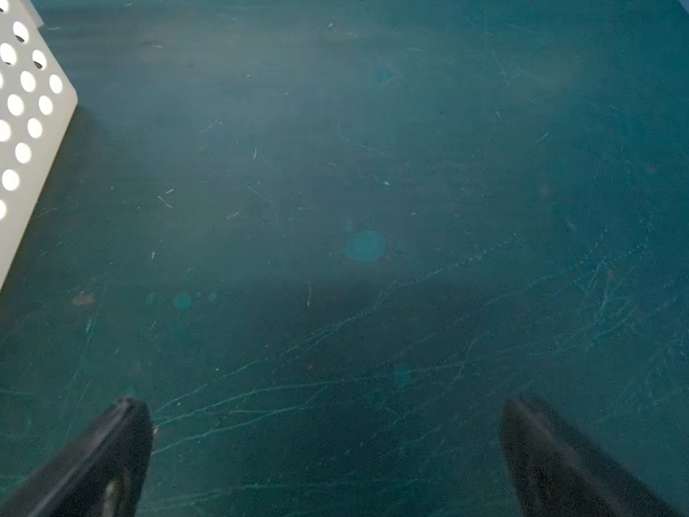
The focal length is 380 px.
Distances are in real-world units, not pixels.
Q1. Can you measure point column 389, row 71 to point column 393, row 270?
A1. My estimate is 12.7 cm.

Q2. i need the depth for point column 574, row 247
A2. The camera is 19.2 cm from point column 574, row 247.

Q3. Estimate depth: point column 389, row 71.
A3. The camera is 23.4 cm from point column 389, row 71.

